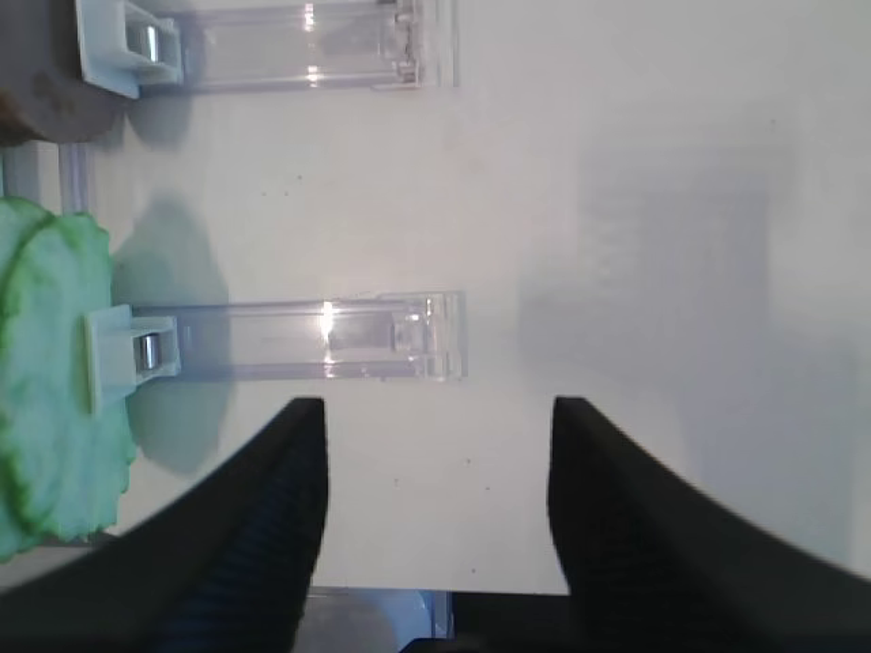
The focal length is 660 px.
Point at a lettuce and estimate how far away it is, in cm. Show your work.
Position in the image: (48, 369)
Edge pixels: (68, 215), (68, 540)
Apparent size = 540 - 215 = 325 px
Actual size ≈ 11.7 cm
Distance = focal length · actual size / apparent size = 660 · 11.7 / 325 = 23.8 cm
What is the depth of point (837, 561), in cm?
28.8
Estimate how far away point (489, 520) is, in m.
0.298
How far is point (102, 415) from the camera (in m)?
0.268
